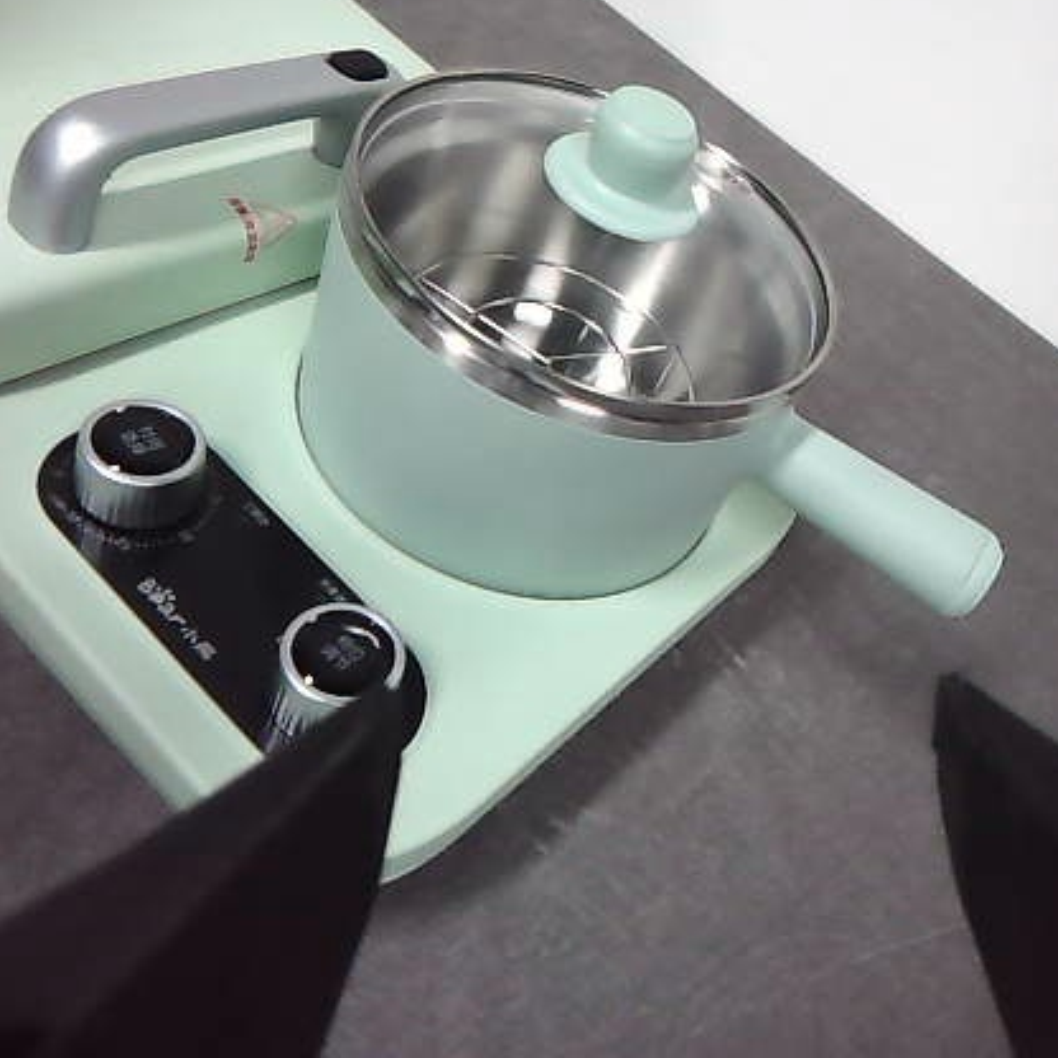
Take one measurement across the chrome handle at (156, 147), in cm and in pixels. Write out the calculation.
Real size ≈ 13.0 cm
Edge pixels: (9, 198), (392, 68)
Size in the image = √((392 - 9)² + (198 - 68)²) = 404 px
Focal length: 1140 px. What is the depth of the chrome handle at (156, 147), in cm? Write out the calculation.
Distance from the camera = focal length × real size / size in the image = 1140 × 13.0 / 404 = 36.7 cm
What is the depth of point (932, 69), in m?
0.715
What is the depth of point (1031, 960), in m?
0.097
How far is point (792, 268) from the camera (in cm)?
37.9
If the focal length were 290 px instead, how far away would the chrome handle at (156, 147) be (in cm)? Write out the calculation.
Distance from the camera = focal length × real size / size in the image = 290 × 13.0 / 404 = 9.3 cm
